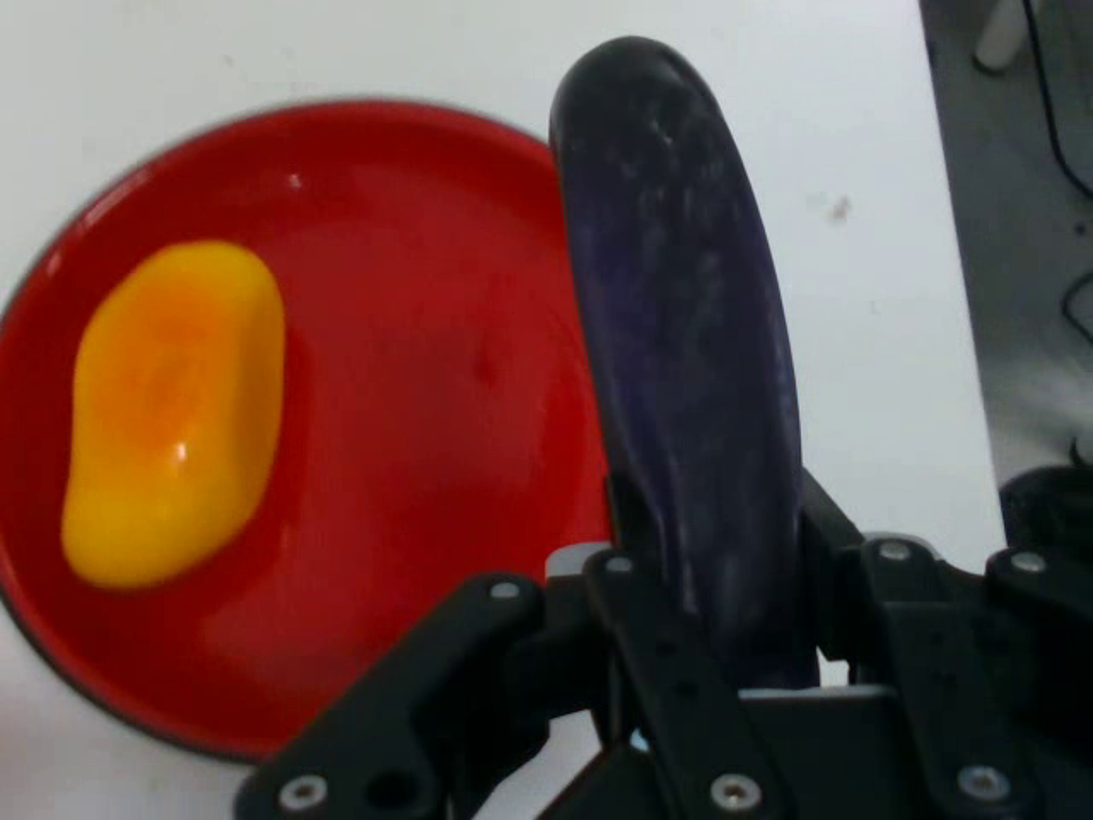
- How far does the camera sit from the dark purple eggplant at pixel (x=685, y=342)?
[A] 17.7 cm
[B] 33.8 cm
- [A] 17.7 cm
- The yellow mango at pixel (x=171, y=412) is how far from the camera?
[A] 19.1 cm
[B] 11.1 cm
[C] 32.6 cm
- [C] 32.6 cm
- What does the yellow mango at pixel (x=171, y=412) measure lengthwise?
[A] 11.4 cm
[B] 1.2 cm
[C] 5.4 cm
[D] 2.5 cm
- [A] 11.4 cm
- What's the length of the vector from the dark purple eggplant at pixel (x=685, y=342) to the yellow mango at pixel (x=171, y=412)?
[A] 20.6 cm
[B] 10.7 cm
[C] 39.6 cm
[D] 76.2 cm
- [A] 20.6 cm
